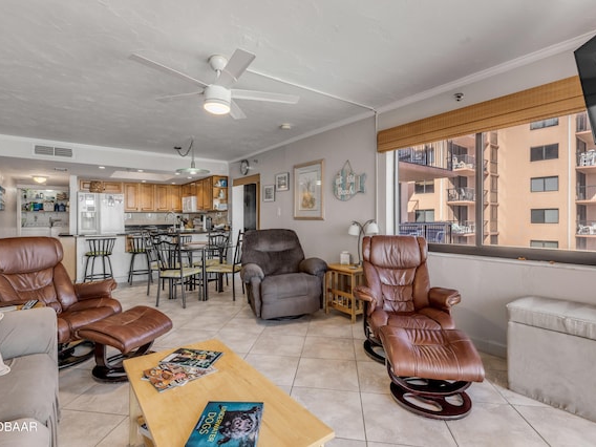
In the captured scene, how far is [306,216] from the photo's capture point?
4517 millimetres

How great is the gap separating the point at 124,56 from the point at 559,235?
3683mm

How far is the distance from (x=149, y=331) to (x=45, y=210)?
7.78 m

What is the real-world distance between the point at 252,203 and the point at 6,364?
5.10m

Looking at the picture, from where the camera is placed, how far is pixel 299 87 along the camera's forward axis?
289 centimetres

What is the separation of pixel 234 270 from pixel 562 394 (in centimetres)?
361

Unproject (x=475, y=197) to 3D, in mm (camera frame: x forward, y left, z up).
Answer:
(2950, -1686, 243)

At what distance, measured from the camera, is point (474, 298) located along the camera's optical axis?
9.18ft

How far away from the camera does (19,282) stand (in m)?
2.46

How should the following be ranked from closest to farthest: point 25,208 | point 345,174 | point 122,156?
point 345,174, point 122,156, point 25,208

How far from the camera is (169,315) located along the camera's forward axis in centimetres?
368

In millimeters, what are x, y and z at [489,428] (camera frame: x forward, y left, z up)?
(1742, -1071, -1151)

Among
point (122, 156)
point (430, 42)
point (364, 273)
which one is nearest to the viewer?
point (430, 42)

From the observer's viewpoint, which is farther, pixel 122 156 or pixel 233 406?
pixel 122 156

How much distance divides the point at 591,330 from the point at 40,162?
671cm

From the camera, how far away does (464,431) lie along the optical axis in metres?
1.71

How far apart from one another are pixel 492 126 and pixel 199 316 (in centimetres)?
357

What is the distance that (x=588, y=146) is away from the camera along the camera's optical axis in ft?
7.80

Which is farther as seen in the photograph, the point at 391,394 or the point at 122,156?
the point at 122,156

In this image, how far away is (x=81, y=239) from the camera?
199 inches

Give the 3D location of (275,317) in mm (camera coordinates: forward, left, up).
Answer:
(3342, 251, -1031)

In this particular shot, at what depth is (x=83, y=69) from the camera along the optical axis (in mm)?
2466

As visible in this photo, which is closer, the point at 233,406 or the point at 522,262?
the point at 233,406
